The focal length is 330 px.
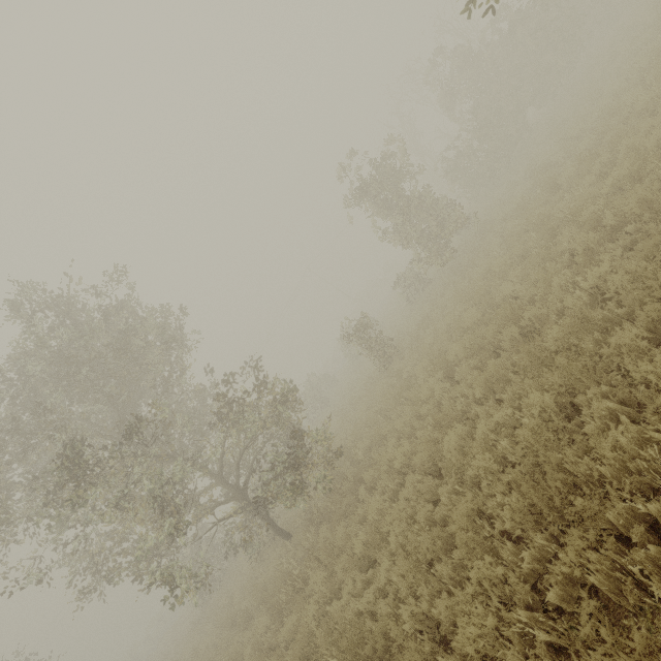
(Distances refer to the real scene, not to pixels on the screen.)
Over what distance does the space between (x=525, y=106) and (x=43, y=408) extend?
26.6m

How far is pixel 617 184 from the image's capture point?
6840mm

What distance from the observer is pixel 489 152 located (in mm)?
18875

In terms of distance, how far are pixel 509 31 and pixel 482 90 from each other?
8.53 ft

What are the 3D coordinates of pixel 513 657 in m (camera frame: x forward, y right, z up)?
(3.22, 1.79, -3.18)

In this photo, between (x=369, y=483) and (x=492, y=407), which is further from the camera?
(x=369, y=483)

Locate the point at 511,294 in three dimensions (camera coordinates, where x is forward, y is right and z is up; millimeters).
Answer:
(8484, 4653, 915)

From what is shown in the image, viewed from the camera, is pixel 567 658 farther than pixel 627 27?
No

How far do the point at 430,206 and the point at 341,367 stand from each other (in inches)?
964

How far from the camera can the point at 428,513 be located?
5926mm

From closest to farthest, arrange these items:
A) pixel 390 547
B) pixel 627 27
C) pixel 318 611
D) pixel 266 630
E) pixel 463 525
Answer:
pixel 463 525, pixel 390 547, pixel 318 611, pixel 266 630, pixel 627 27

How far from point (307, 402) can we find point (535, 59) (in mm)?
25109

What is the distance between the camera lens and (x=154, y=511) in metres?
7.88

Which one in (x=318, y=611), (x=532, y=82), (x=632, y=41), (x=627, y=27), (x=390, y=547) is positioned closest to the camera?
(x=390, y=547)

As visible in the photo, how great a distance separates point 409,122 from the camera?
31.7 m

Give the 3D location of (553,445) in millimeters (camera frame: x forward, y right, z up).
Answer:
(4348, 2928, -1515)

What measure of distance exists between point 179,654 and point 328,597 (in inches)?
702

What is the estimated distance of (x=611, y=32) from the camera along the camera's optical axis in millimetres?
16750

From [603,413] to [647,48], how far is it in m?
14.1

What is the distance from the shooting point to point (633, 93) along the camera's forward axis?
28.7ft

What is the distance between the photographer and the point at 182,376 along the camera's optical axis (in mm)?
12875
